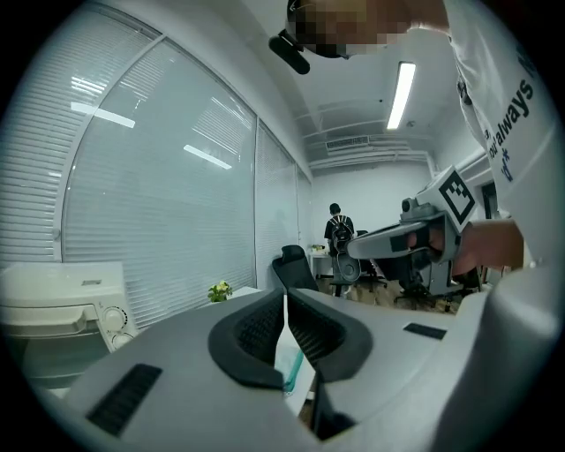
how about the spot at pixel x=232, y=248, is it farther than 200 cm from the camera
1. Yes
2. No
2. No
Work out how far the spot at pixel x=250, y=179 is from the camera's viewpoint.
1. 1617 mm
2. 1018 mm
2. 1018 mm
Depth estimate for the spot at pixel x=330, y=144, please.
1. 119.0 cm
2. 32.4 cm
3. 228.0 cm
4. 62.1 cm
3. 228.0 cm
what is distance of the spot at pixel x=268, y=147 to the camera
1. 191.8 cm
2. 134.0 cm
2. 134.0 cm
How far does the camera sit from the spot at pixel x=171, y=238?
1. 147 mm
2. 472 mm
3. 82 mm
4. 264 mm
2. 472 mm
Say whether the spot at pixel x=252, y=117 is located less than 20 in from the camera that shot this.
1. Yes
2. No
2. No
